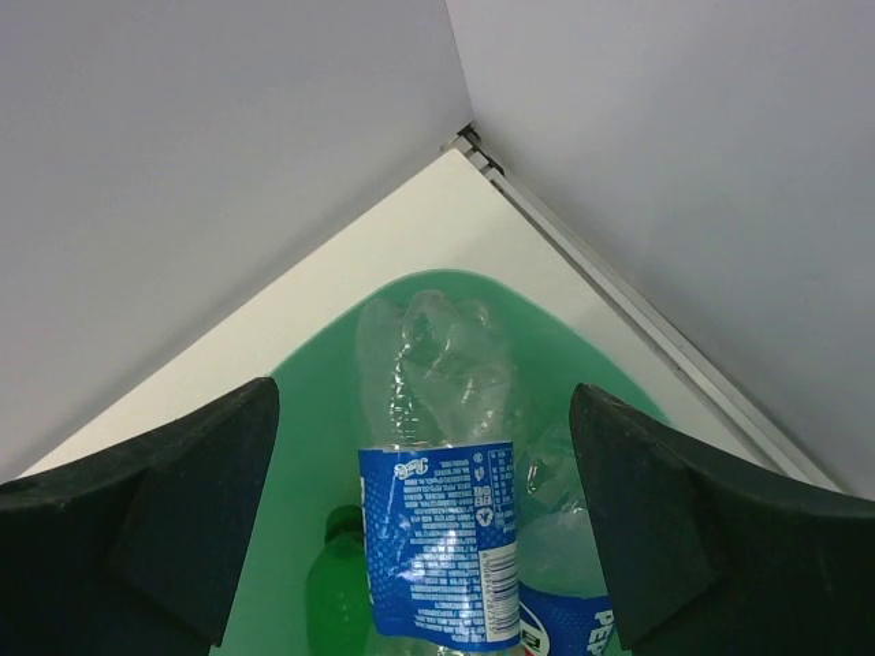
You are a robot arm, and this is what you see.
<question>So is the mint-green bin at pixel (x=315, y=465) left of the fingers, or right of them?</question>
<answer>left</answer>
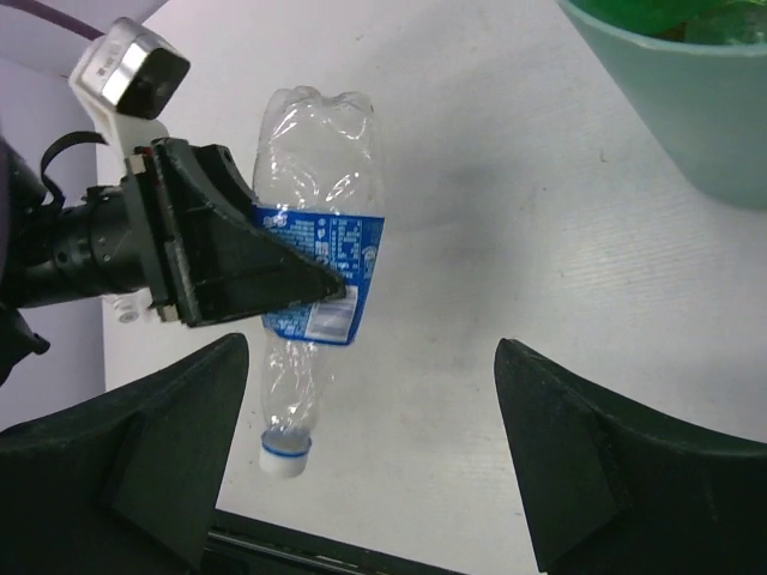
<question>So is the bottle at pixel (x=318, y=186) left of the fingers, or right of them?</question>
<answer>left</answer>
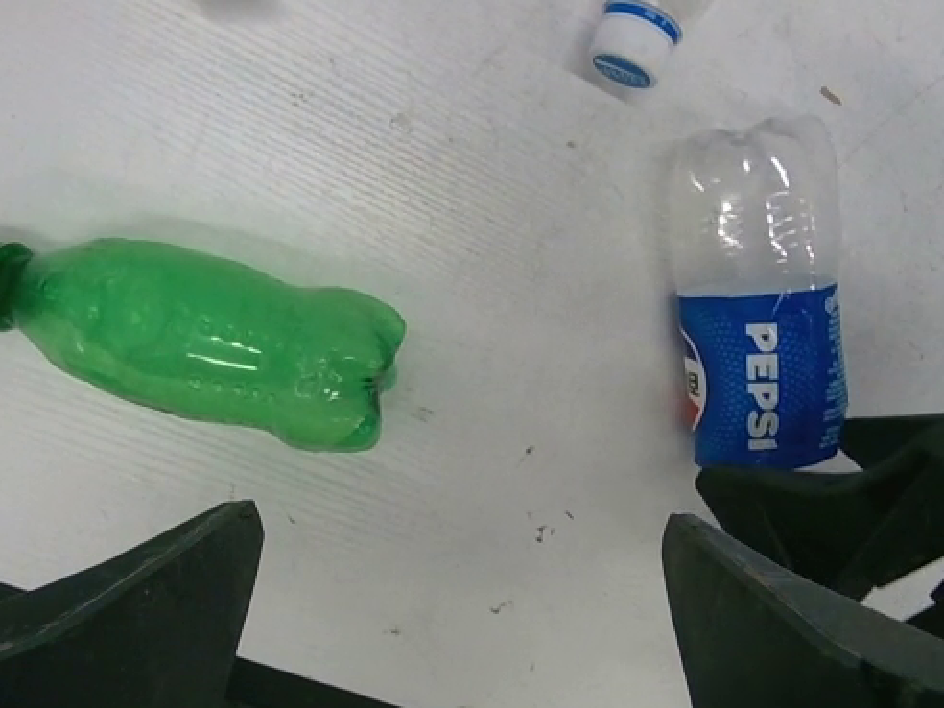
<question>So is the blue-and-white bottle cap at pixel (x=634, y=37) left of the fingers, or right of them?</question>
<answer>right</answer>
